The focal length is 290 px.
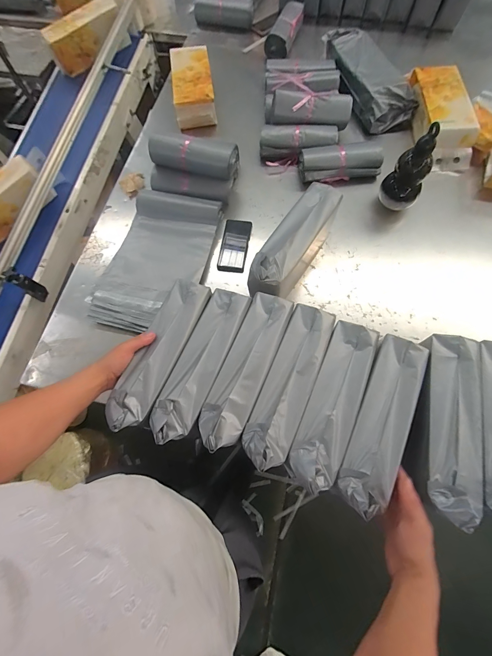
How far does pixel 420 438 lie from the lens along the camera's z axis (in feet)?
1.661

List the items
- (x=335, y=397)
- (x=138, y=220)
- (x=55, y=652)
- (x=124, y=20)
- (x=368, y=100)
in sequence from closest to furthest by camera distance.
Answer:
1. (x=55, y=652)
2. (x=335, y=397)
3. (x=138, y=220)
4. (x=368, y=100)
5. (x=124, y=20)

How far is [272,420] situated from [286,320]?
0.199 metres

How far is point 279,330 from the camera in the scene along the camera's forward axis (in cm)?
58.1

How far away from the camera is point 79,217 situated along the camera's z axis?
1.072 meters

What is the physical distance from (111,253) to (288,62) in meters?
0.886

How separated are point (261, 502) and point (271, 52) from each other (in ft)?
6.034

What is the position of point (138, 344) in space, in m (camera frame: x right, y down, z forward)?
(-0.215, 0.033, 0.583)

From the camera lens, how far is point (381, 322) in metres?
0.722

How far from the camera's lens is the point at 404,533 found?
0.426 m

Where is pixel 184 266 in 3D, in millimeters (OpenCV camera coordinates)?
(-163, -165, 772)

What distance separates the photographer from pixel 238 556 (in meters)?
0.539

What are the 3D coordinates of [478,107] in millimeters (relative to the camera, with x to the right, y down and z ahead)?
(727, -690, 907)

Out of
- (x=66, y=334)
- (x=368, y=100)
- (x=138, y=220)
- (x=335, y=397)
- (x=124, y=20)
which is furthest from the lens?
(x=124, y=20)

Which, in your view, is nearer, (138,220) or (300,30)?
(138,220)

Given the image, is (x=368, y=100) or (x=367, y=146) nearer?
(x=367, y=146)

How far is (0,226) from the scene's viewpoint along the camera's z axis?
1.003 metres

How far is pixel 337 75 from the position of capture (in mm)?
958

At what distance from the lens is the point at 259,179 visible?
0.909m

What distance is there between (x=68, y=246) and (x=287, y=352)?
0.946 meters

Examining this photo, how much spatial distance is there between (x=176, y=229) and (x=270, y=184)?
0.325 metres

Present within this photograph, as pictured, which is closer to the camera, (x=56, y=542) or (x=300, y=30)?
(x=56, y=542)

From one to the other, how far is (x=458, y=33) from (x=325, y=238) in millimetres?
1195
